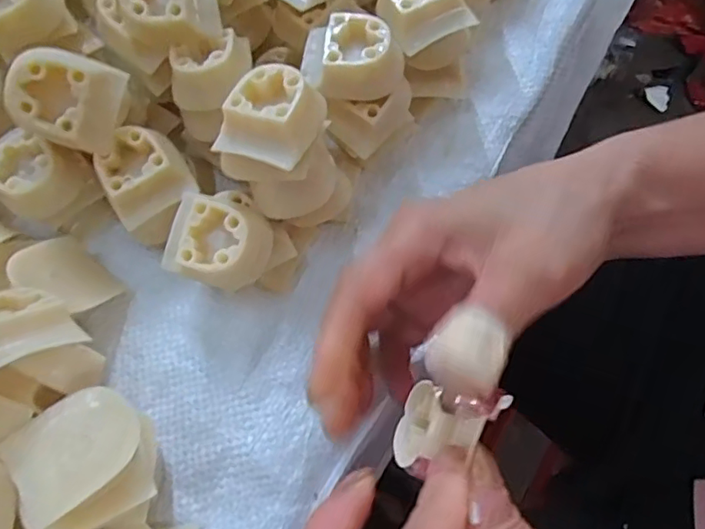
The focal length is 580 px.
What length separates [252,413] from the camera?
26.4 cm

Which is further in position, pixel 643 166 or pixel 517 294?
pixel 643 166

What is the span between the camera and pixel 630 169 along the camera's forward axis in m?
0.214

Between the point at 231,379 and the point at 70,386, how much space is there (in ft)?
0.222

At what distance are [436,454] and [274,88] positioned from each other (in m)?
0.159

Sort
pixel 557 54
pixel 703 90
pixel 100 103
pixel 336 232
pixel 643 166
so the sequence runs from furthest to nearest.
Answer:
pixel 703 90 > pixel 557 54 > pixel 336 232 > pixel 100 103 > pixel 643 166

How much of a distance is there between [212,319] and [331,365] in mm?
104

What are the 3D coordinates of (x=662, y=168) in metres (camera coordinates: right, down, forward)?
(0.118, -0.036, 0.219)

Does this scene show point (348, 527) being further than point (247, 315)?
No

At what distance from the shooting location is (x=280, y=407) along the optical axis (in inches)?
10.40

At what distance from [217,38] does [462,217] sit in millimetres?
155

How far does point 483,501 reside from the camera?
0.563 feet

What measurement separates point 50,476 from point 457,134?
9.63 inches

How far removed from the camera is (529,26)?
1.105 ft

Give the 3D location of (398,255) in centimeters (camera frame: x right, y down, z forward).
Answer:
(1.6, -0.3, 19.9)

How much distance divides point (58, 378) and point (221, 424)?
0.071 metres

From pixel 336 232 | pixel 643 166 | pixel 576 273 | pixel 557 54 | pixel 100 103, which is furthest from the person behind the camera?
pixel 557 54

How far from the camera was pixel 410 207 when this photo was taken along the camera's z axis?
0.205 metres

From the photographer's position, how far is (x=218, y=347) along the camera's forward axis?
0.912ft

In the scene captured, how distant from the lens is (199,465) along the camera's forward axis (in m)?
0.257

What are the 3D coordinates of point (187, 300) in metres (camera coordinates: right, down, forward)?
(-0.081, 0.018, 0.288)

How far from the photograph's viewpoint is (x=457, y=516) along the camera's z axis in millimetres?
162

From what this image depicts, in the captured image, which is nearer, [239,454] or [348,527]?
[348,527]
